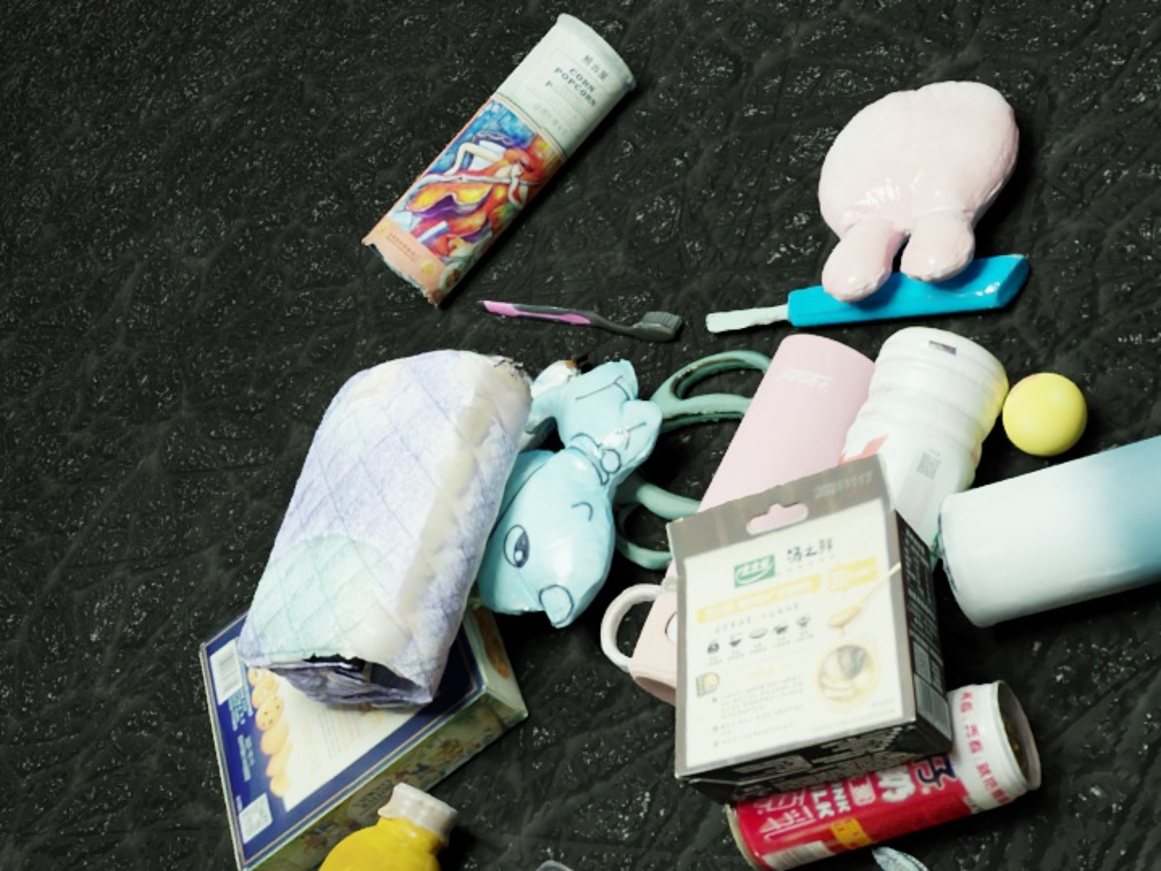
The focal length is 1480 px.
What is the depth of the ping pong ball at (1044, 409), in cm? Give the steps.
Edge pixels: (1001, 414), (1088, 414)
Physical size across the line of sight ~ 4.2 cm
Apparent size = 1088 - 1001 = 87 px
Distance from the camera = focal length * physical size / apparent size = 1480 * 4.2 / 87 = 71.4 cm
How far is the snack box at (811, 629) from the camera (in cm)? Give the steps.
Edge pixels: (817, 471), (817, 784)
Physical size across the line of sight ~ 13.8 cm
Apparent size = 784 - 471 = 313 px
Distance from the camera = focal length * physical size / apparent size = 1480 * 13.8 / 313 = 65.3 cm
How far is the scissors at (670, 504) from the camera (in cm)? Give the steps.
Edge pixels: (735, 350), (630, 561)
Physical size across the line of sight ~ 13.6 cm
Apparent size = sqrt((735 - 630)**2 + (561 - 350)**2) = 236 px
Distance from the camera = focal length * physical size / apparent size = 1480 * 13.6 / 236 = 85.3 cm
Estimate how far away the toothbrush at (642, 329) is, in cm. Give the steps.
Edge pixels: (487, 312), (683, 324)
Physical size across the line of sight ~ 12.8 cm
Apparent size = sqrt((683 - 487)**2 + (324 - 312)**2) = 196 px
Distance from the camera = focal length * physical size / apparent size = 1480 * 12.8 / 196 = 96.7 cm
